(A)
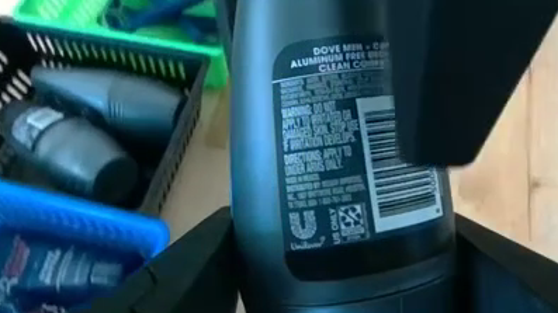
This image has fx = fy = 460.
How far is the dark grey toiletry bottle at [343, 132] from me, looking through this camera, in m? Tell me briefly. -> The depth is 0.078m.
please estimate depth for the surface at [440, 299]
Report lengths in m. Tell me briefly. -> Around 0.079m.
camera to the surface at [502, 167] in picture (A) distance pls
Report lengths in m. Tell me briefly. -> Depth: 0.301m.
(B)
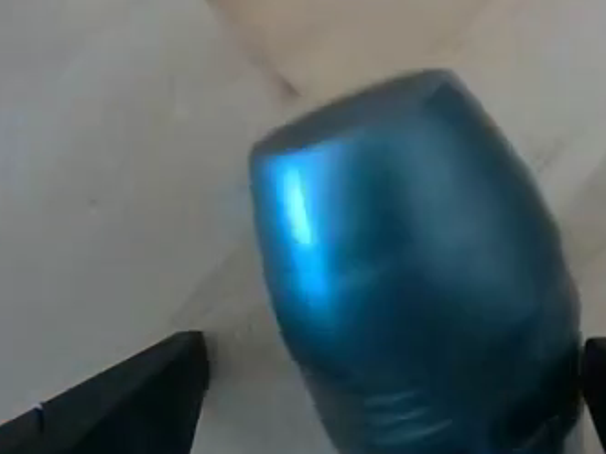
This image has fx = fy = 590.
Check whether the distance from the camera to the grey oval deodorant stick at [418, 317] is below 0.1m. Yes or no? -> Yes.
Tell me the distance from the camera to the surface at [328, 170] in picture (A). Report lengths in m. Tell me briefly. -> It's roughly 0.078m from the lens.
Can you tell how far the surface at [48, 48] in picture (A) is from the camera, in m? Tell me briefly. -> Its depth is about 0.316m.
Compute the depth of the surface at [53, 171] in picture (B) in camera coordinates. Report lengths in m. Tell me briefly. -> About 0.105m from the camera.
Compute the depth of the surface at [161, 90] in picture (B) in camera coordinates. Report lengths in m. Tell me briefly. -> Depth: 0.109m.
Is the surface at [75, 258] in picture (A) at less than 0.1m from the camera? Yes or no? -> No.
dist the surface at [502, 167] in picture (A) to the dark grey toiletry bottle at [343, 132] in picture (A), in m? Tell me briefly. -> roughly 0.264m
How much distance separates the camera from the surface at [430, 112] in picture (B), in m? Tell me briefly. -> Roughly 0.084m.
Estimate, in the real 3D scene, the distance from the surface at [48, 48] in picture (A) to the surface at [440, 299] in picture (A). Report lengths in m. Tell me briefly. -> Roughly 0.317m in a straight line.
